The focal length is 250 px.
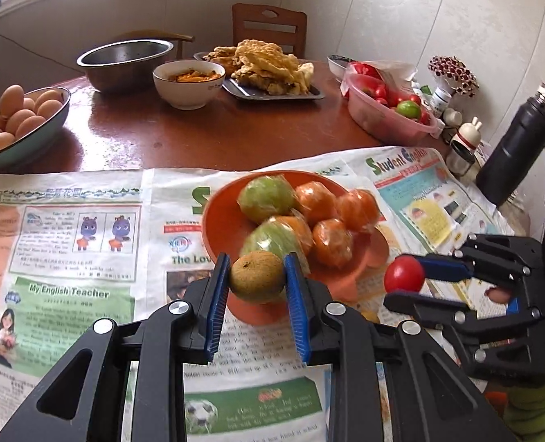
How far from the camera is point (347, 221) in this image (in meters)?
0.21

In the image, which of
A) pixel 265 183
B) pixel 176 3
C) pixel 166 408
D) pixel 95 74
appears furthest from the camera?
pixel 176 3

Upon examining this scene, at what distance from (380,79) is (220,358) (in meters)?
0.60

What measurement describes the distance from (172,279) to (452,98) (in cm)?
96.0

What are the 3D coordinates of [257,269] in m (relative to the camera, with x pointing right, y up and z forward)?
(-0.007, -0.022, 0.113)

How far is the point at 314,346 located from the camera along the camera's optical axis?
7.1cm

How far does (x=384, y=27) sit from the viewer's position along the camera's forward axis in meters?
0.74

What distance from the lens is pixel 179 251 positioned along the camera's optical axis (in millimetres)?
202

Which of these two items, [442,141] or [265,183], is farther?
[442,141]

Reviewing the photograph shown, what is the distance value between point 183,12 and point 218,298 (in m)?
1.27

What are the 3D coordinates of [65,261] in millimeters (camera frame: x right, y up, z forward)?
(-180, -40, 164)

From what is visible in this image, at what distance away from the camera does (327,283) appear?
8.05 inches

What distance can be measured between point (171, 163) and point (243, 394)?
246mm

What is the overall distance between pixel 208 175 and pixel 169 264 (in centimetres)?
10.5

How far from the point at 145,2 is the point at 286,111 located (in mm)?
961

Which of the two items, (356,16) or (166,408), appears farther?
(356,16)

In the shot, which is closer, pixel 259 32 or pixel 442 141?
pixel 442 141

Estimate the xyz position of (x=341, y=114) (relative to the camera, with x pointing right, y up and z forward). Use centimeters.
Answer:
(14.1, 20.9, 45.6)

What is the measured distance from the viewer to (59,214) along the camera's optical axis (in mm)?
184

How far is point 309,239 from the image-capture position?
20.2 cm

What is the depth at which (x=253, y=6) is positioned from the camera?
825 mm

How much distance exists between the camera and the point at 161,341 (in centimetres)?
6.3

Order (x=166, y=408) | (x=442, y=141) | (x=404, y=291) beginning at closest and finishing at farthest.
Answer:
(x=166, y=408) < (x=404, y=291) < (x=442, y=141)
